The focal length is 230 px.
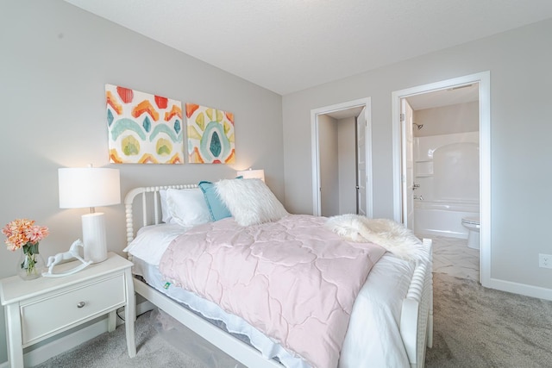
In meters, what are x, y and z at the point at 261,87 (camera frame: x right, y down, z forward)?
(-0.21, -1.42, 3.37)

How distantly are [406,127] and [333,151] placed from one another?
5.95ft

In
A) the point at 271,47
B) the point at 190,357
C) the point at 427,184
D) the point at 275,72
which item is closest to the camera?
the point at 190,357

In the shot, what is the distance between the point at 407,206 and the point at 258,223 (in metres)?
2.10

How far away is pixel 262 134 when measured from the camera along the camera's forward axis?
11.1ft

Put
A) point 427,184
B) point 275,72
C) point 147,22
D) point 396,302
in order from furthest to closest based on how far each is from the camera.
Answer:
point 427,184
point 275,72
point 147,22
point 396,302

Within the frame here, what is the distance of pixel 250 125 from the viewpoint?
319 centimetres

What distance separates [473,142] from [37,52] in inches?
234

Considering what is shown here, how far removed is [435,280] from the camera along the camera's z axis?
2.49 metres

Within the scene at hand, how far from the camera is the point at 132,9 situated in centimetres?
177

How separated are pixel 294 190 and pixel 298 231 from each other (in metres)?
2.17

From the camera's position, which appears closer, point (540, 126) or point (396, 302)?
point (396, 302)

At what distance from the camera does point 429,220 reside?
14.1 ft

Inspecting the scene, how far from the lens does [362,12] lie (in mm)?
1862

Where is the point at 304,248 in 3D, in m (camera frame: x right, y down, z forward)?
(0.15, 0.35, 1.23)

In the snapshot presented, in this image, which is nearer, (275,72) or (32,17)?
(32,17)

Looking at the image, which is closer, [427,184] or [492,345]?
[492,345]

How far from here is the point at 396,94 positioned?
2.77 metres

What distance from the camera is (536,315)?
1.85 meters

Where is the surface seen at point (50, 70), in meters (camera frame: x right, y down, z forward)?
(-1.57, -0.79, 1.60)

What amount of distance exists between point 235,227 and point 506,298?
102 inches

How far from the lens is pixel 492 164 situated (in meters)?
2.29

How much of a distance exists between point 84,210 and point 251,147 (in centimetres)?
195
